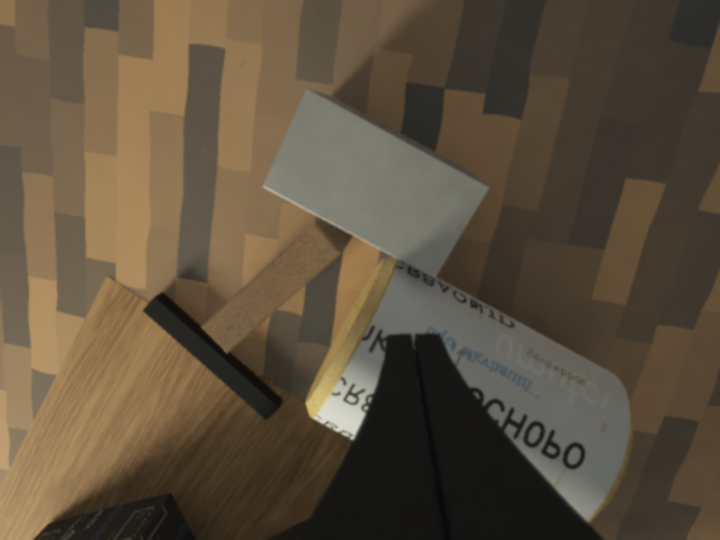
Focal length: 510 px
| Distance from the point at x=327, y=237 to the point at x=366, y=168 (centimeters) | 3.5 |
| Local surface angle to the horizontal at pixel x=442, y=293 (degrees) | 78 |
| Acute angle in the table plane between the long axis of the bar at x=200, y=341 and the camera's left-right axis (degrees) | 43 |
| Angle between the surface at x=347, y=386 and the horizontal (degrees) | 4 |
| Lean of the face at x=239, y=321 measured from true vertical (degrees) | 90 |
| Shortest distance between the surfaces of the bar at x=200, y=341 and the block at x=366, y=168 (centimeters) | 9.2 |
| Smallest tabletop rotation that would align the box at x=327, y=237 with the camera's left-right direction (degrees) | 42 |
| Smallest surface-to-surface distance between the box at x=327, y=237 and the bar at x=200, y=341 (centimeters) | 2.2 |
